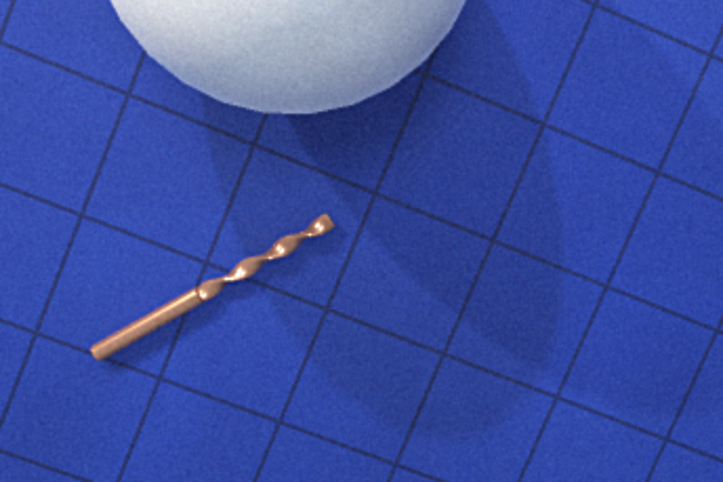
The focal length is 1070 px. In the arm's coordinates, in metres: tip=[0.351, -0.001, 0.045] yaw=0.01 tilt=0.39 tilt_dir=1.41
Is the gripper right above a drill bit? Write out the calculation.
Drill bit: at (204, 291)
Where the gripper would land: (368, 219)
Error right in the picture ≈ -0.029 m
Error up in the picture ≈ -0.012 m
Picture right, in the arm's axes = (cos(yaw), sin(yaw)) = (cos(0.01), sin(0.01)) = (1.000, 0.010)
Picture up, in the arm's axes = (-sin(yaw), cos(yaw)) = (-0.010, 1.000)
Move = error right * picture right + error up * picture up = -0.029 * (1.000, 0.010) + (-0.012) * (-0.010, 1.000) = (-0.029, -0.012) m
Goal = tip + move = (0.351, -0.001) + (-0.029, -0.012) = (0.322, -0.013) m
Distance to move = sqrt((-0.029)^2 + (-0.012)^2) = 0.031 m
Lined up (within 0.02 m)? 0.031 >= 0.02, so no
